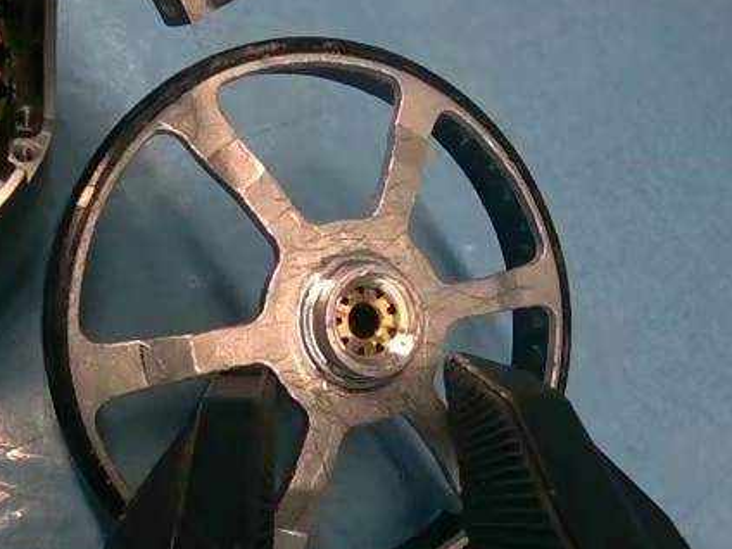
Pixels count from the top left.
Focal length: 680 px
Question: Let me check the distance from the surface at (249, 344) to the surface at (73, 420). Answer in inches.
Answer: Approximately 1.1 in

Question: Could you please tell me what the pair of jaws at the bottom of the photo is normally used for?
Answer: They are normally used for gripping and holding objects.

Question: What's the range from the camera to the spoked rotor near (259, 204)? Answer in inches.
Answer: Approximately 4.0 in

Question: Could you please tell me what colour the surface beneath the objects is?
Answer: The surface is blue.

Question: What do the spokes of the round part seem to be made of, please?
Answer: Bare, scuffed metal

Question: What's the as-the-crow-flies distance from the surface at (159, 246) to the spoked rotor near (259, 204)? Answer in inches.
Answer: Approximately 1.3 in

